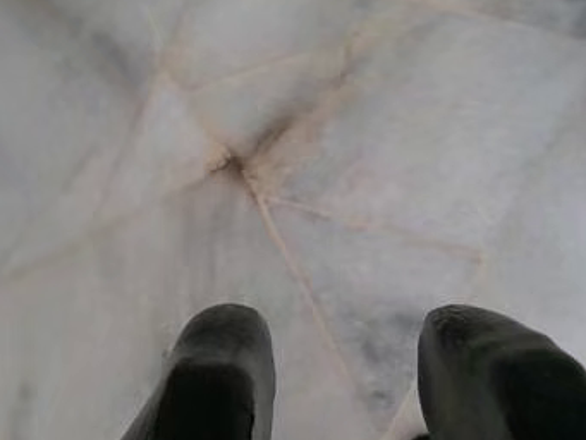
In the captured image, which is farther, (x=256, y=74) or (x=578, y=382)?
(x=256, y=74)

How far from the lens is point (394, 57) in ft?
2.353

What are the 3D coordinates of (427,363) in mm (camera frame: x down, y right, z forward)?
(20, 19, 97)

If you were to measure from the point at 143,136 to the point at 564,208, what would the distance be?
1.409 feet

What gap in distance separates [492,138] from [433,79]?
83mm

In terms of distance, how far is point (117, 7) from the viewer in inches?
32.10

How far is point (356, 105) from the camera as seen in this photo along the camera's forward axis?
0.711 metres

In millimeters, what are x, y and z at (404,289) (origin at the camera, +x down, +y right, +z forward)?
(66, 104, 652)

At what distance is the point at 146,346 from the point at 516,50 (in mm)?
464

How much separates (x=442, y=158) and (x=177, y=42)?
0.318 meters

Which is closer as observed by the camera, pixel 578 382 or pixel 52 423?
pixel 578 382

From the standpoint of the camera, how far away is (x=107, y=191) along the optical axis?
744 mm

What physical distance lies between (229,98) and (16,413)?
1.314 feet

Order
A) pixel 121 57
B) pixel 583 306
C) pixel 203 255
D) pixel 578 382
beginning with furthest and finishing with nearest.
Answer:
1. pixel 121 57
2. pixel 203 255
3. pixel 583 306
4. pixel 578 382

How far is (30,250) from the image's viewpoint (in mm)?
749

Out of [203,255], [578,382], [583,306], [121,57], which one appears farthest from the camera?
[121,57]

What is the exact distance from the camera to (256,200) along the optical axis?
704 millimetres

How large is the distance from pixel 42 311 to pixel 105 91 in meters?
0.255

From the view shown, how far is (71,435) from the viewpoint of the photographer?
682 millimetres

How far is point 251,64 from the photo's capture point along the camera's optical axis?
2.452 ft

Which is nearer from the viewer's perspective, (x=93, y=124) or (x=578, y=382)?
(x=578, y=382)

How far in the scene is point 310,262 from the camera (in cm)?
67.7

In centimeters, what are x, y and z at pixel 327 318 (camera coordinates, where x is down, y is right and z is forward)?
(9.5, 3.2, 65.8)
